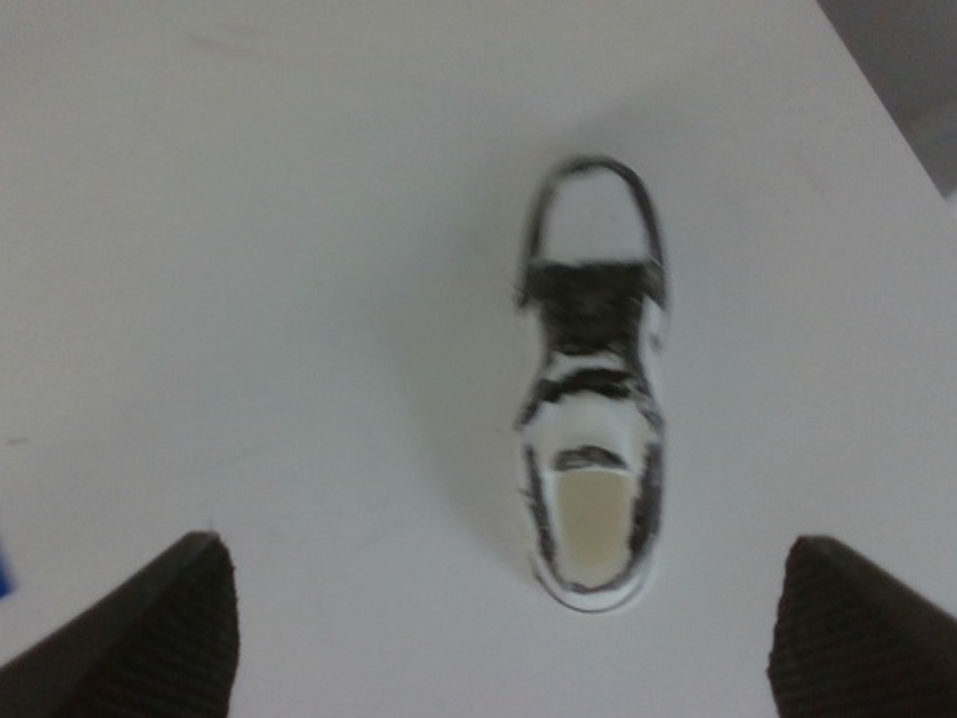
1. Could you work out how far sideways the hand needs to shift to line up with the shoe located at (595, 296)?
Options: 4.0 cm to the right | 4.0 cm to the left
4.0 cm to the right
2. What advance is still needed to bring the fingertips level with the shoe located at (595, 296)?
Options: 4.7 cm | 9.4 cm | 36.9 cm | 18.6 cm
18.6 cm
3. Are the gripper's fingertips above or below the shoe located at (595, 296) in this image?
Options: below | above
below
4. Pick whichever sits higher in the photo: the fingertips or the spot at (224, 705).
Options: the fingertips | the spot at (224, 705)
the fingertips
